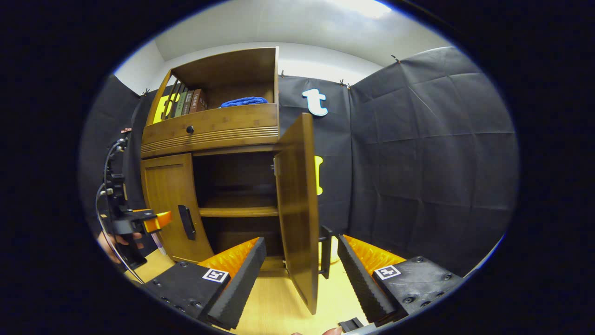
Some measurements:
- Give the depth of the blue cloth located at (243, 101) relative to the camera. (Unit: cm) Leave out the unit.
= 47.2
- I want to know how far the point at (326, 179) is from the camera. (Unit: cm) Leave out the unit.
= 107.3
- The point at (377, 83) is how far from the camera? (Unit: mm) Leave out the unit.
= 791
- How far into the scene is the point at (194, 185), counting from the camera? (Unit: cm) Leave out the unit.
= 37.2
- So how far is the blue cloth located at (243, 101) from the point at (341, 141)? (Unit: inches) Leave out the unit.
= 32.2
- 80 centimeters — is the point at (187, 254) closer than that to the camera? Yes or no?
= Yes.
